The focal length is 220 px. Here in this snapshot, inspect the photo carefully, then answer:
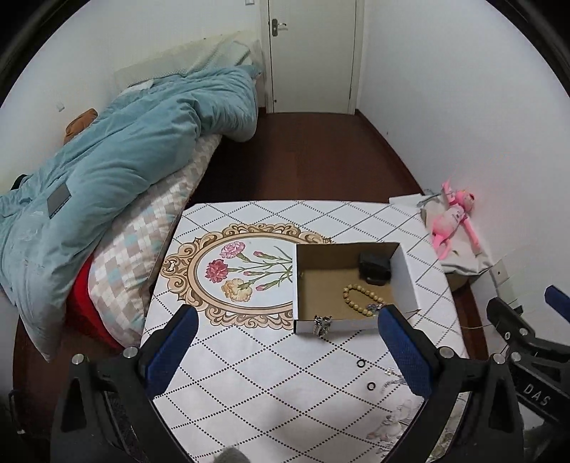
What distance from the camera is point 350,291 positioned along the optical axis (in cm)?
35.1

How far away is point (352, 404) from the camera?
239 mm

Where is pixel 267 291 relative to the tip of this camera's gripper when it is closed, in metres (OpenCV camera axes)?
(-0.032, 0.048, 0.225)

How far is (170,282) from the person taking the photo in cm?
36.2

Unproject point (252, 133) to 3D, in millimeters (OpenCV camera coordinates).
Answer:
(-213, -677, 1227)

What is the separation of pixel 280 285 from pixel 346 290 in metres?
0.110

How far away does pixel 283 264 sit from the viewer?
389mm

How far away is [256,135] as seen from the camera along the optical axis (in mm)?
1640

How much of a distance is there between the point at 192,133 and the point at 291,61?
5.645 ft

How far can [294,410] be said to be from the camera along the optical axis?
0.784 feet

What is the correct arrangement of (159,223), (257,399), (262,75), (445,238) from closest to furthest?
(257,399) → (159,223) → (445,238) → (262,75)

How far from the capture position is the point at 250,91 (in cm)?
115.3

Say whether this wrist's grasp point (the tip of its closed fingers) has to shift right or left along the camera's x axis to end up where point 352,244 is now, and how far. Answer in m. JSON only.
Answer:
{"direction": "right", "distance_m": 0.101}

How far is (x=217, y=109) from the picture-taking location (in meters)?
0.657

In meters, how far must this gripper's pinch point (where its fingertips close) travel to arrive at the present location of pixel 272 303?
0.223

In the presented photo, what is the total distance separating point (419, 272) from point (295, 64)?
211.1 cm

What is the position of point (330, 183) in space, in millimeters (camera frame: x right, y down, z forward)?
(254, -343, 1228)

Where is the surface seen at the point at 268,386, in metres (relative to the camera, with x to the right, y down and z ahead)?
(-0.026, 0.205, 0.262)

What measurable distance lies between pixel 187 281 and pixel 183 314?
30.0cm

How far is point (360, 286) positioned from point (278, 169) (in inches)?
43.83

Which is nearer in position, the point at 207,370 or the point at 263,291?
the point at 207,370

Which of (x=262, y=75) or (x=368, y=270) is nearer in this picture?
(x=368, y=270)

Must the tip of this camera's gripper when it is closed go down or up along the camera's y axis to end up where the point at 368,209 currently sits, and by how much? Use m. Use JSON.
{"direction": "up", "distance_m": 0.110}

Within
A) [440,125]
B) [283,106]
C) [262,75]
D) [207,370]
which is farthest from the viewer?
[283,106]

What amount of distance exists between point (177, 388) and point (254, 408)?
0.122 metres

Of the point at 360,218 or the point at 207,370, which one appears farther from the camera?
the point at 360,218

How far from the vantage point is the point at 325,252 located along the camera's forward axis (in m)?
0.342
